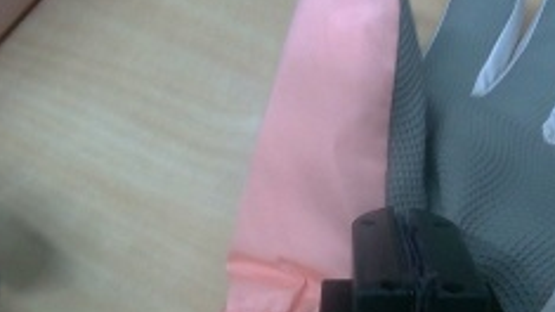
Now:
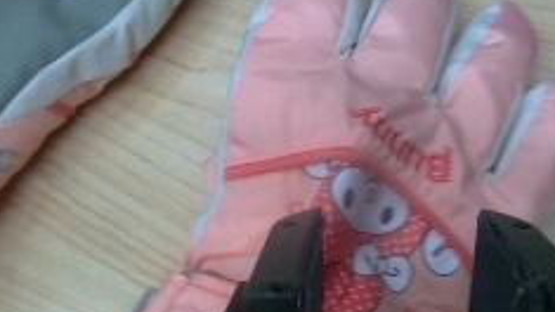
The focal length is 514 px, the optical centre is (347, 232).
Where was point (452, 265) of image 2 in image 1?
out of view
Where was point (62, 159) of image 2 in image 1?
out of view
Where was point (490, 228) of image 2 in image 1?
on the gripper
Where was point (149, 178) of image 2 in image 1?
out of view
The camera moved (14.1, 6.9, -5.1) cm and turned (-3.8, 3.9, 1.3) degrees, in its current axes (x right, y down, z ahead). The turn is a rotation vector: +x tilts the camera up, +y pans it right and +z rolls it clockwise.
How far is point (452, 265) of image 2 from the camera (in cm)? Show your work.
Same point in image 1: out of view, so can't triangulate
Depth ≈ 12.9 cm
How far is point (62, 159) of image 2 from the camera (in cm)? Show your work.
Same point in image 1: out of view, so can't triangulate
Depth ≈ 19.6 cm
